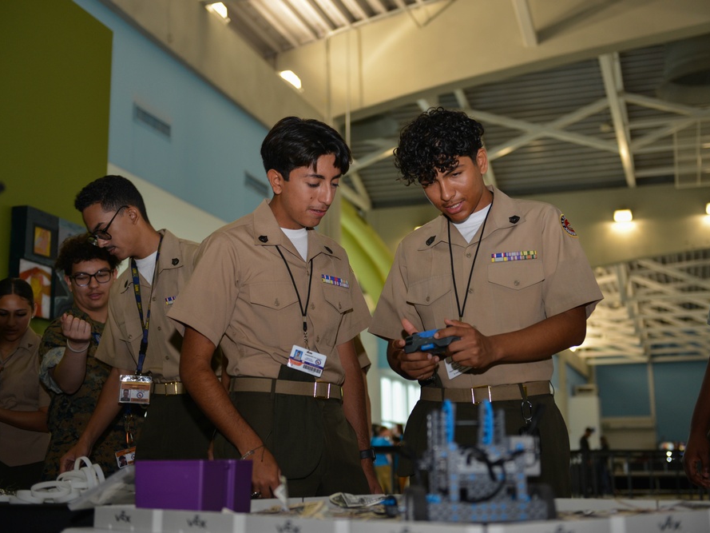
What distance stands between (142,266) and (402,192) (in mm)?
11083

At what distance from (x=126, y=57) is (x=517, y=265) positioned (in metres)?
4.78

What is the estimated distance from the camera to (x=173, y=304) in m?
2.32

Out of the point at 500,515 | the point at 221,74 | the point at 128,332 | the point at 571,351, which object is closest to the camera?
the point at 500,515

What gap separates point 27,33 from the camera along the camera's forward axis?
504 centimetres

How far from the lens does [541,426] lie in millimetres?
2274

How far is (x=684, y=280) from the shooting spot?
67.5 feet

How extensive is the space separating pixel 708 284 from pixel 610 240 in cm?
648

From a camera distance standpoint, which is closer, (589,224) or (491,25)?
(491,25)

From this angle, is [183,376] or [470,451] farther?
[183,376]

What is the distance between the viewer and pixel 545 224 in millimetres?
2419

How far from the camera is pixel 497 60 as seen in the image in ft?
29.5

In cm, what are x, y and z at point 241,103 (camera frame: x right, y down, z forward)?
(-117, -168, 835)

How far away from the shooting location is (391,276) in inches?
106

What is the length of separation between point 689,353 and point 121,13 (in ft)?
105

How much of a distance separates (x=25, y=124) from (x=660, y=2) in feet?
21.2

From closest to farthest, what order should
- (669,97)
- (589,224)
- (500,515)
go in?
(500,515)
(669,97)
(589,224)

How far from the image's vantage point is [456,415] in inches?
91.5

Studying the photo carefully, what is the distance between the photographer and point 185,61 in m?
7.21

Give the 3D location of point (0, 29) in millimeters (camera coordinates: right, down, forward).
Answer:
(-2091, -1399, 4798)

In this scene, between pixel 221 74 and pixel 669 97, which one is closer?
pixel 221 74

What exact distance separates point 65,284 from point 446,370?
11.7 feet

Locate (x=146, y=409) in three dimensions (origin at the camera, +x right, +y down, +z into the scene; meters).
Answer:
(-0.80, 0.55, 3.13)
